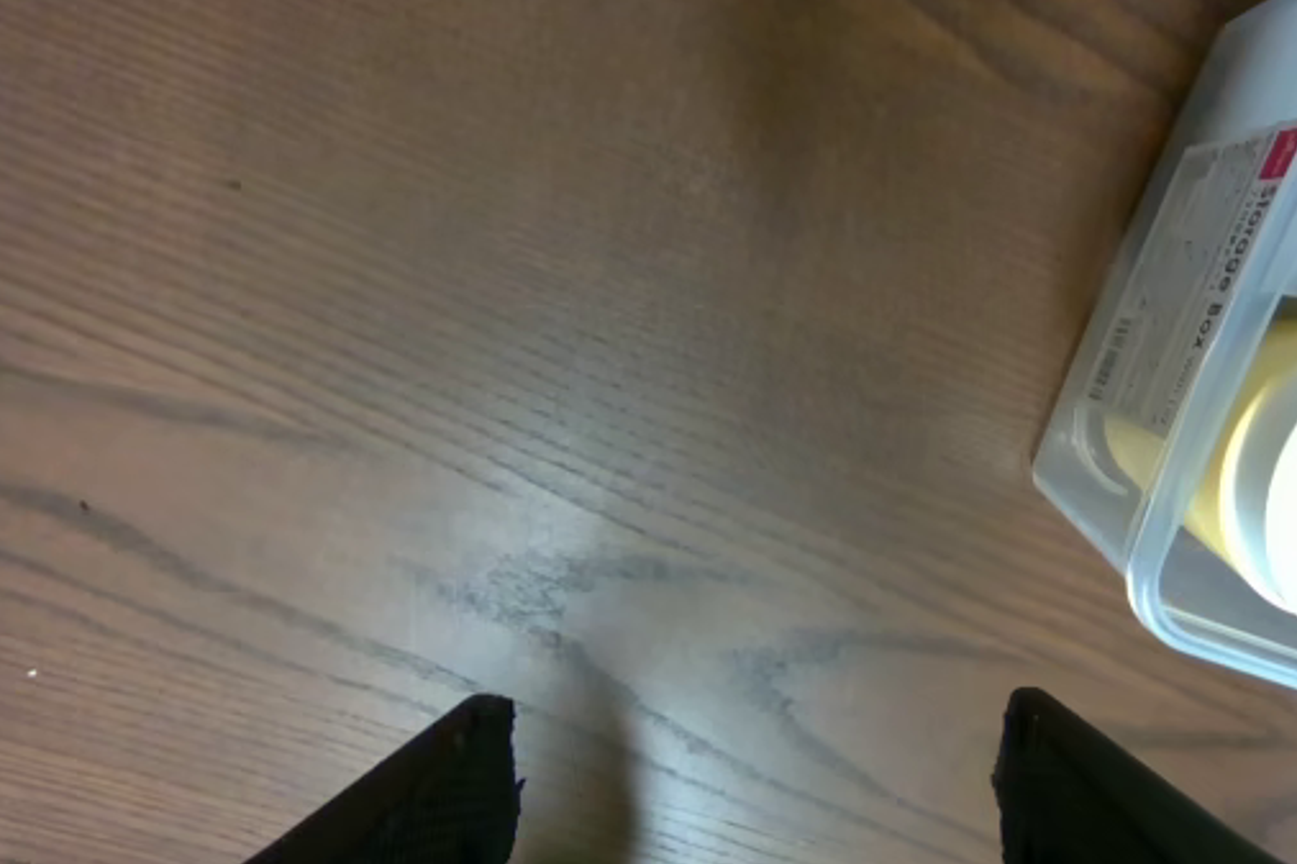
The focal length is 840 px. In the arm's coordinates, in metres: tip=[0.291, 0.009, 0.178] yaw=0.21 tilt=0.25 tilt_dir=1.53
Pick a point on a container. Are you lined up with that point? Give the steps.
Container: pixel (1293, 132)
Spot straight below the gripper: (701, 420)
Error right in the image ≈ 0.135 m
Error up in the image ≈ 0.084 m
Image right, in the arm's axes = (cos(yaw), sin(yaw)) = (cos(0.21), sin(0.21)) = (0.978, 0.208)
Image up, in the arm's axes = (-sin(yaw), cos(yaw)) = (-0.208, 0.978)
Move = error right × image right + error up × image up = 0.135 × (0.978, 0.208) + 0.084 × (-0.208, 0.978) = (0.115, 0.110) m
Target = tip + move = (0.291, 0.009) + (0.115, 0.110) = (0.406, 0.119) m
Length of the move = √(0.115² + 0.110²) = 0.159 m
Lined up (within 0.02 m)? 0.159 ≥ 0.02, so no
